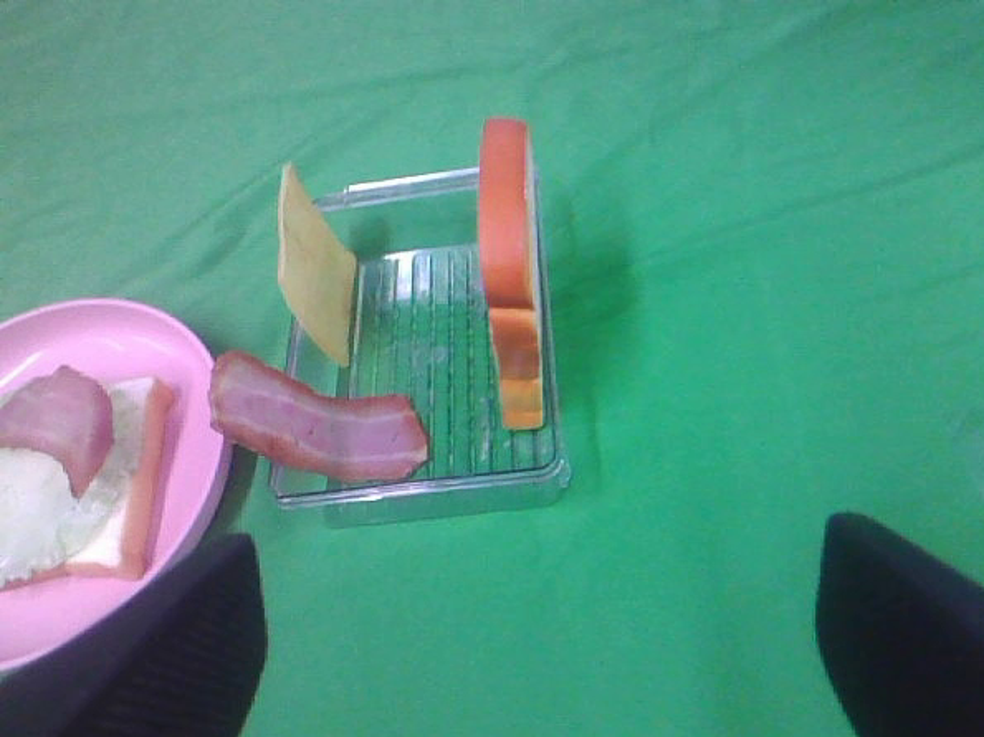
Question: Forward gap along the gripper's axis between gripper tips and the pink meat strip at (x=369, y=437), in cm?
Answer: 27.0 cm

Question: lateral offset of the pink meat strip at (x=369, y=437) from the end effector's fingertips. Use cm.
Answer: left: 7.3 cm

